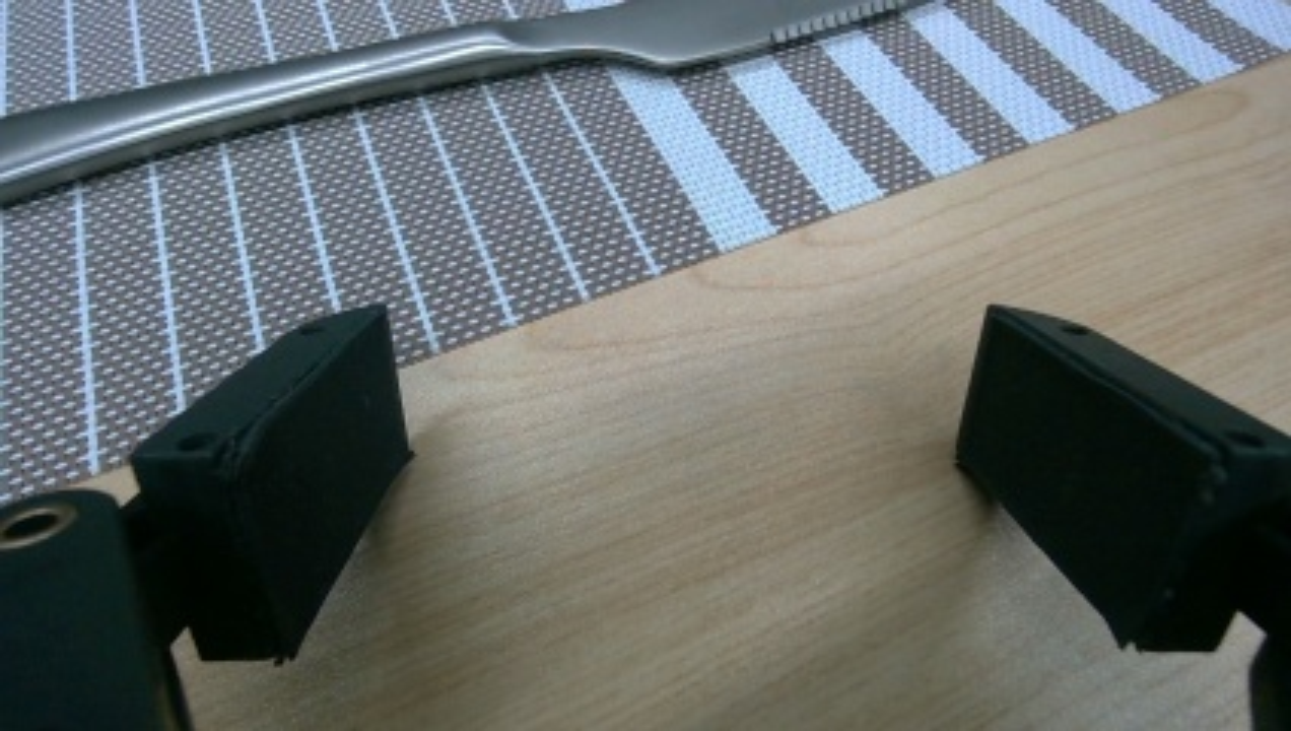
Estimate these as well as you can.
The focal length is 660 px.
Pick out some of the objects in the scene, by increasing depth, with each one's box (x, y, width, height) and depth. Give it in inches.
1. silver table knife: [0, 0, 923, 204]; 4.7 in
2. gray striped placemat: [0, 0, 1291, 503]; 4.7 in

